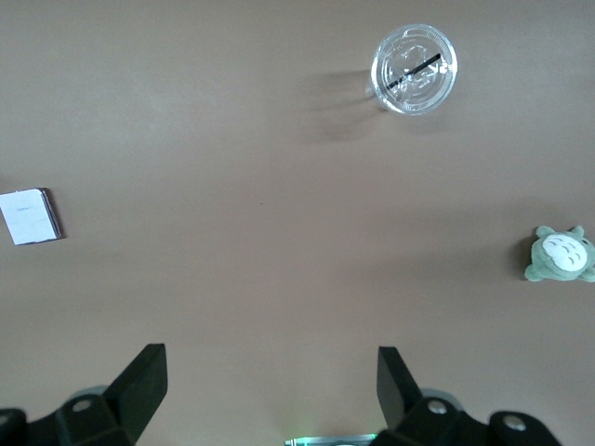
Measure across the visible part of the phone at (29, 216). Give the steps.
Real span ≈ 8.5 cm
Edges: (24, 190), (35, 242)
Span in the image = √((35 - 24)² + (242 - 190)²) = 53 px
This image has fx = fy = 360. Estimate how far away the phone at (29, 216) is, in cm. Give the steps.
Depth = focal length × real span / span in the image = 360 × 8.5 / 53 = 57.7 cm
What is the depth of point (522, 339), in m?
0.644
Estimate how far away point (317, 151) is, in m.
0.570
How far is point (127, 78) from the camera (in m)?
0.545
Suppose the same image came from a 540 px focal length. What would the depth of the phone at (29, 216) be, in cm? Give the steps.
Depth = focal length × real span / span in the image = 540 × 8.5 / 53 = 86.6 cm
